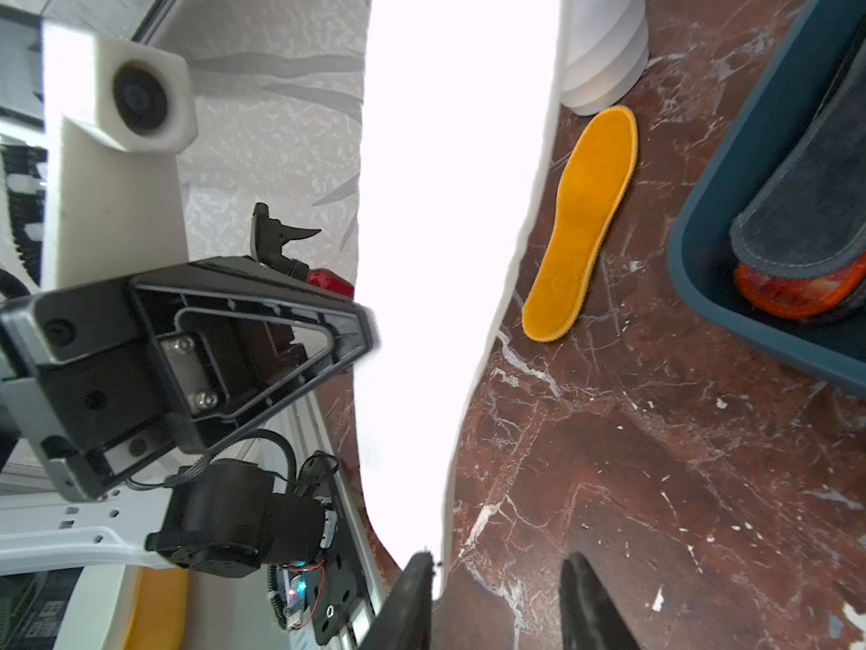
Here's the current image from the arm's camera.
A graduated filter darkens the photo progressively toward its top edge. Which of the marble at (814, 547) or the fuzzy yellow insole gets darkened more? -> The fuzzy yellow insole.
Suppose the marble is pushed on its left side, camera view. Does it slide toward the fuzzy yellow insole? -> No.
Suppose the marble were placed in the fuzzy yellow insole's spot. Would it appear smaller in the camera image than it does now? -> Yes.
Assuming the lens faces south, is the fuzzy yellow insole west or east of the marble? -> East.
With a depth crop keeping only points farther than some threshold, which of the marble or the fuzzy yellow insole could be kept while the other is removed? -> The fuzzy yellow insole.
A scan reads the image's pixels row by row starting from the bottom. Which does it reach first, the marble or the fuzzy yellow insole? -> The marble.
